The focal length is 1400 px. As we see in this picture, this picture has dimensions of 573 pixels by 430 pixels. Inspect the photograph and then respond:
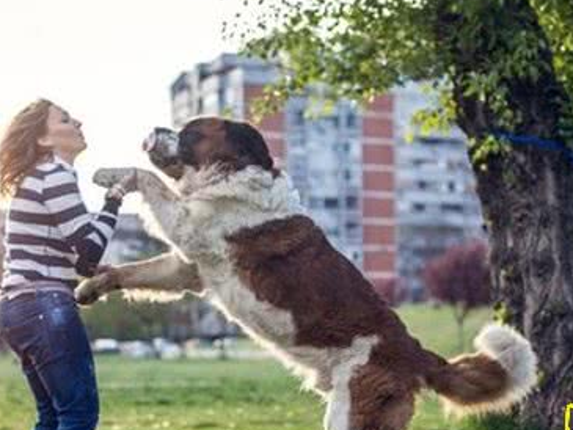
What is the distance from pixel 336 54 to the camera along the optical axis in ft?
39.2

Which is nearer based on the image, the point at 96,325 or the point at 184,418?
the point at 184,418

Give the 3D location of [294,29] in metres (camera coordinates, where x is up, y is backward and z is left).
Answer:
(1.59, -11.97, -0.07)

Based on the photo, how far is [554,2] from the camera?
10.9 m

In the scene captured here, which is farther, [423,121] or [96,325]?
[96,325]

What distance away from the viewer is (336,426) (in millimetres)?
6214

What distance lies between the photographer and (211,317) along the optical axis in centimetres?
6991

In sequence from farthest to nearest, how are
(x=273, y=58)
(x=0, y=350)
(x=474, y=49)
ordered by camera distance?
(x=0, y=350) → (x=273, y=58) → (x=474, y=49)

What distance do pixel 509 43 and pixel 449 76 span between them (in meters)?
0.96

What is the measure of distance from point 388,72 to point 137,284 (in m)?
5.73

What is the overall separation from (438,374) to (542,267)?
452 cm

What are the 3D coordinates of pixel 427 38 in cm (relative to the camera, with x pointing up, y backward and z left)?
(141, -1116, -112)

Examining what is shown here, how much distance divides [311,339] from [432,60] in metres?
5.33

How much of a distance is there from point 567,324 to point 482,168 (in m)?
1.43

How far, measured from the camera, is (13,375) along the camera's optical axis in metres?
33.1

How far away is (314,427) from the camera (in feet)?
44.1

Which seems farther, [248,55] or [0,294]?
[248,55]

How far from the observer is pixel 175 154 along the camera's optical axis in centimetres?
653

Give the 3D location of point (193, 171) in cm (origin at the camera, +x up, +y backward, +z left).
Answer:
(20, -654, 43)

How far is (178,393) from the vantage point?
69.6ft

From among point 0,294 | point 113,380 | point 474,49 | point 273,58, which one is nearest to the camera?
point 0,294

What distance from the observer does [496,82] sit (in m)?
10.3

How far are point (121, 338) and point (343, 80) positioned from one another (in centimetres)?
5455
